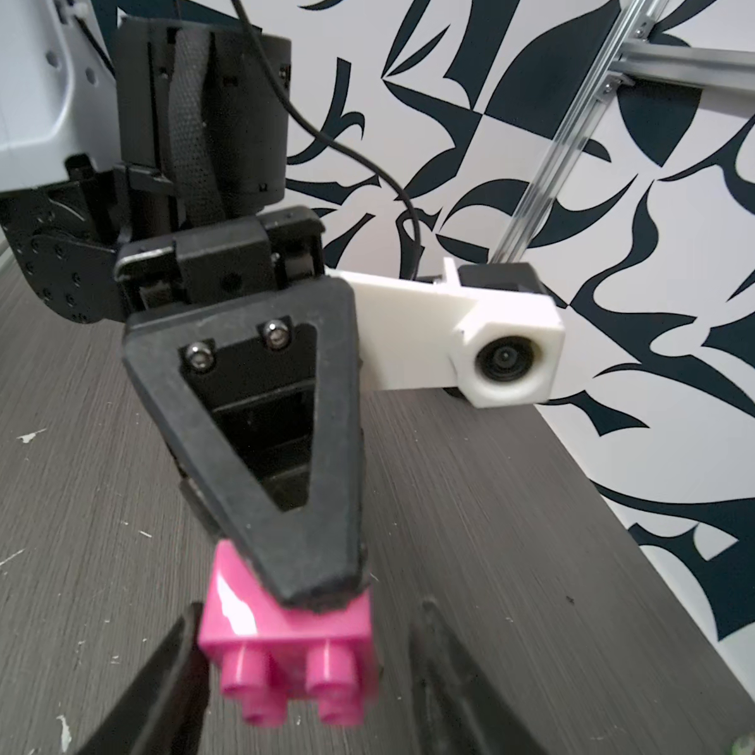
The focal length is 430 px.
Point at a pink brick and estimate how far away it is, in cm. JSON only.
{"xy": [288, 645], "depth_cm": 7.4}
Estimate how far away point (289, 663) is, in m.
0.078
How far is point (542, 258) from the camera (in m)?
0.709
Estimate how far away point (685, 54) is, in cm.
49.7
